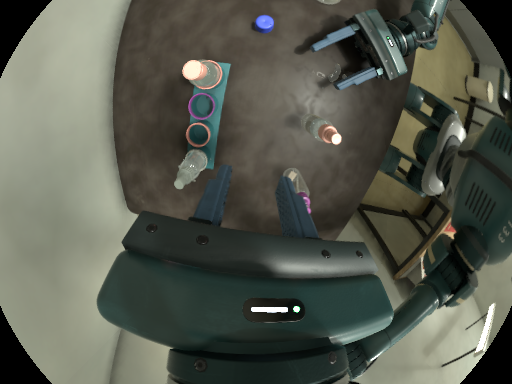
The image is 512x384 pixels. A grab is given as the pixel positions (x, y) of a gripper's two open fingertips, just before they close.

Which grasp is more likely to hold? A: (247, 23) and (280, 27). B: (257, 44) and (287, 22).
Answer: A

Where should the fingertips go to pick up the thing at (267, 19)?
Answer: [[248, 24], [279, 28]]

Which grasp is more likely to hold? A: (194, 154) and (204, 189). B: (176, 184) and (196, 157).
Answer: B

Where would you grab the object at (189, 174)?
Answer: [[174, 169], [199, 174]]

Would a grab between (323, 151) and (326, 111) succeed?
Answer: Yes

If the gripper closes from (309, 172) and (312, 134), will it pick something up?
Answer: No

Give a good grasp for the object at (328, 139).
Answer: [[323, 112], [326, 150]]

